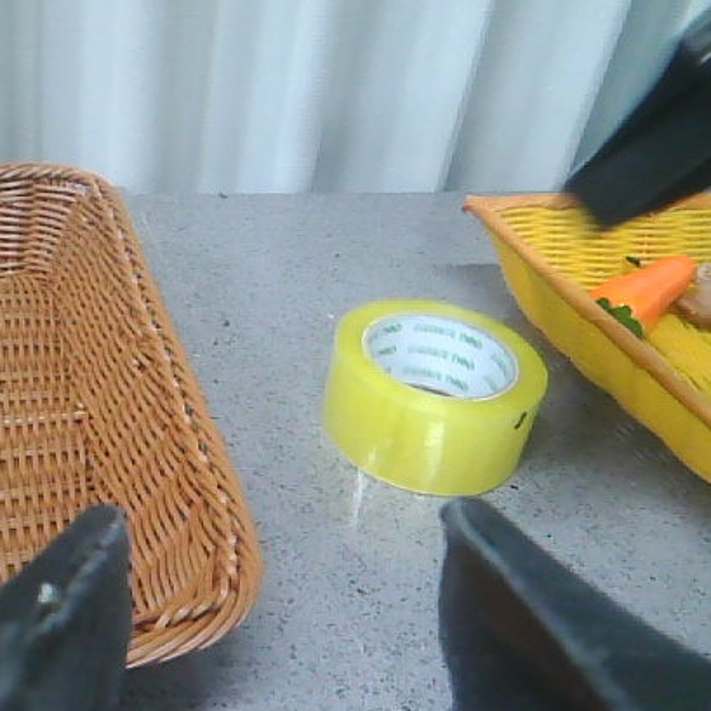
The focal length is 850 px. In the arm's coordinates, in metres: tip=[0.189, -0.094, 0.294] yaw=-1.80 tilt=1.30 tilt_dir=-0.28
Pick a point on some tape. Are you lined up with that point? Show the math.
Tape: at (425, 414)
Where the gripper would land if lowered vertically: below the image
Gap right in the image: about 0.099 m
Gap up in the image: about 0.233 m
Image right, in the arm's axes = (cos(yaw), sin(yaw)) = (cos(-1.80), sin(-1.80)) = (-0.227, -0.974)
Image up, in the arm's axes = (-sin(yaw), cos(yaw)) = (0.974, -0.227)
Move = gap right * image right + gap up * image up = 0.099 * (-0.227, -0.974) + 0.233 * (0.974, -0.227) = (0.204, -0.149) m
New position = tip + move = (0.189, -0.094) + (0.204, -0.149) = (0.393, -0.243) m
Length of the move = sqrt(0.204^2 + (-0.149)^2) = 0.253 m
Lined up (within 0.02 m)? 0.253 >= 0.02, so no
